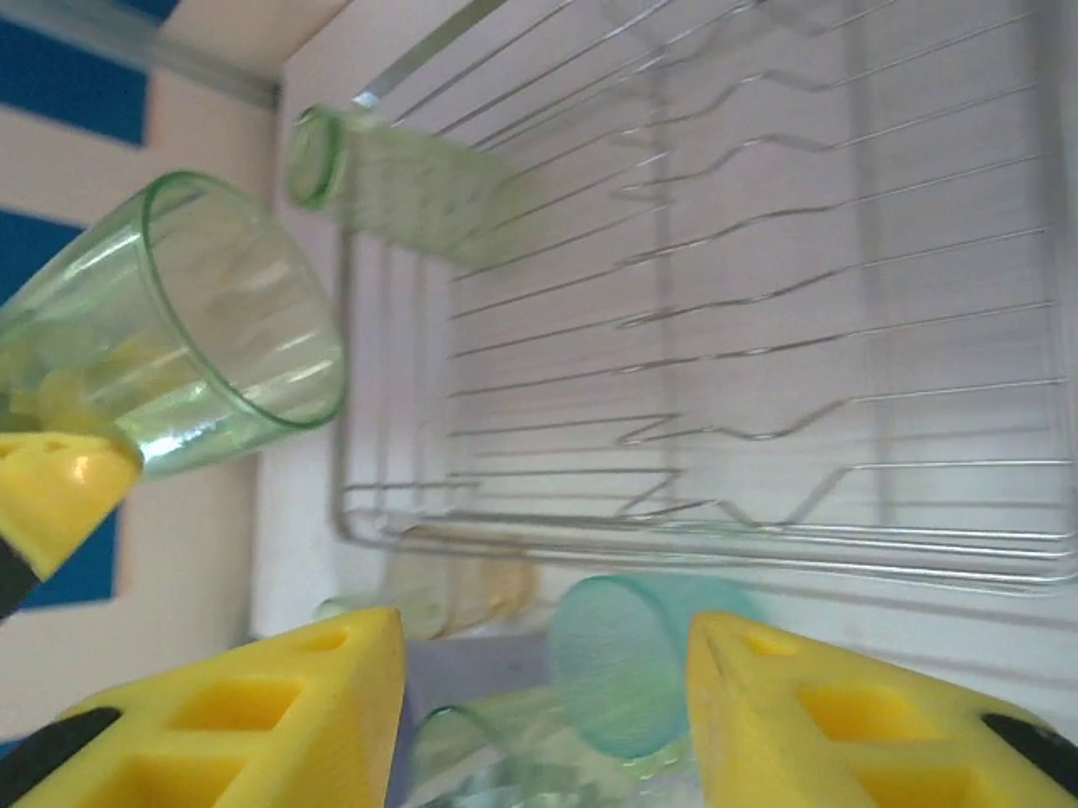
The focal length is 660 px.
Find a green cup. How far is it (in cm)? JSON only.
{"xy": [174, 335], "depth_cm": 17.8}
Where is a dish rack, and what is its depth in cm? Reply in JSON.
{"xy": [765, 335], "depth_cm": 35.4}
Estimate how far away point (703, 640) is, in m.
0.084
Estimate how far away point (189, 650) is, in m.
0.776
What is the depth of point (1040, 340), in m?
0.270
